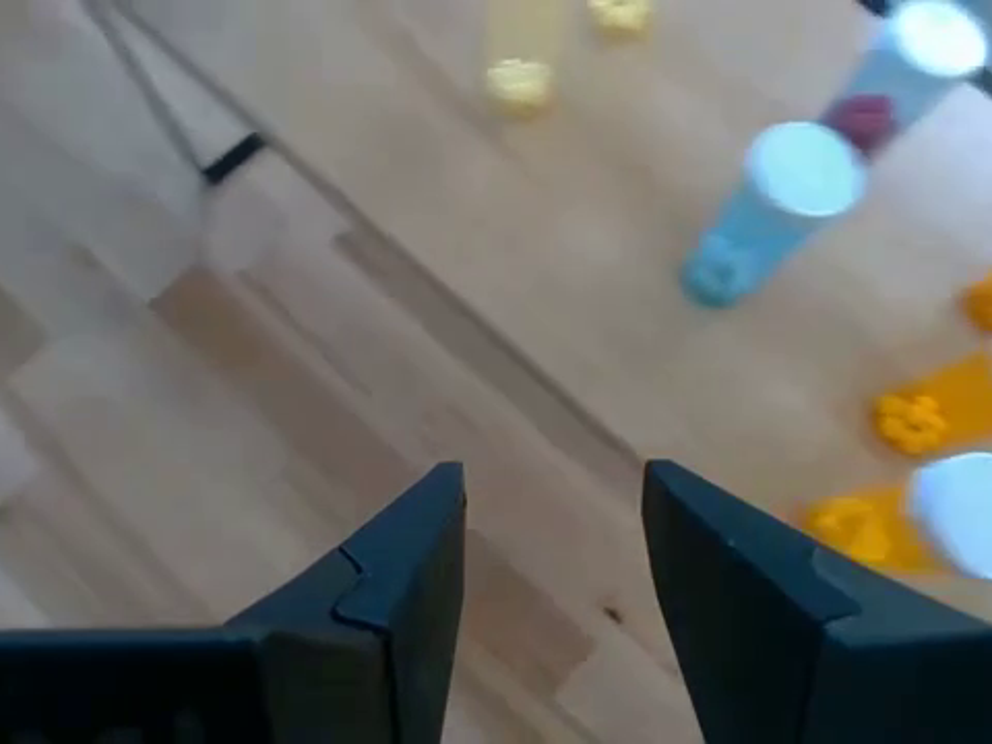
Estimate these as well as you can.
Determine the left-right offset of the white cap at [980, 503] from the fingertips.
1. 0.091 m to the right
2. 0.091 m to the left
1
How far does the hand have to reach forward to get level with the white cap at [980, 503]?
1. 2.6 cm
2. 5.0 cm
1
